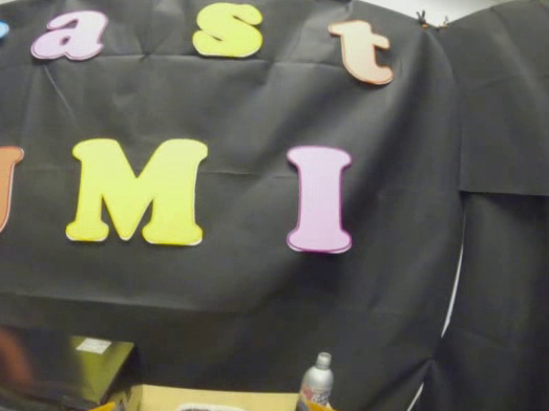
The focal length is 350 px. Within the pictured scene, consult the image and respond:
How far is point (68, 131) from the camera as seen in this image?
74.2cm

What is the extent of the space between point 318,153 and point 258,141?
0.153 m

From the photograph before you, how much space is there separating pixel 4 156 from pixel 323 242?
883 mm

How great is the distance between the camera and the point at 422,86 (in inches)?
37.24

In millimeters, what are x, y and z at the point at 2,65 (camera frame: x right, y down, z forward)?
(-771, -579, 701)

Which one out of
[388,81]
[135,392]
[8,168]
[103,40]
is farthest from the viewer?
[388,81]

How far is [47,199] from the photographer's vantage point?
0.702 meters

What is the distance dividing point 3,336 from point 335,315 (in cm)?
75.9

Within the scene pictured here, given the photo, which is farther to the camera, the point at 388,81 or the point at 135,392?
the point at 388,81

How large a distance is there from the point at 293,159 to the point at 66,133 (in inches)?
23.07

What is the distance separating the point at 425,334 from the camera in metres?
0.825

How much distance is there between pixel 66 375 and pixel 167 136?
0.662 metres

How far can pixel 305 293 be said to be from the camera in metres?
0.795

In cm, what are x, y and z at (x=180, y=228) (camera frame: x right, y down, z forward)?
(-22.3, 5.8, 77.3)

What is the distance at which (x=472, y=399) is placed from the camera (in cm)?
60.7

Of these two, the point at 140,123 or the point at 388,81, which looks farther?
the point at 388,81

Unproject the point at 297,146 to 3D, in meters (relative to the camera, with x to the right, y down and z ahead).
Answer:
(0.063, -0.175, 0.857)

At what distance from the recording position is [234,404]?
1.966ft

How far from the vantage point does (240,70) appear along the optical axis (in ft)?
2.848

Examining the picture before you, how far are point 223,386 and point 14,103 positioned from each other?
1078 millimetres

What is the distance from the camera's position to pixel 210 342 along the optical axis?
2.436 ft

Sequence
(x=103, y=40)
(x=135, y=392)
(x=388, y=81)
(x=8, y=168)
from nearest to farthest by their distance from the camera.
(x=135, y=392), (x=8, y=168), (x=103, y=40), (x=388, y=81)
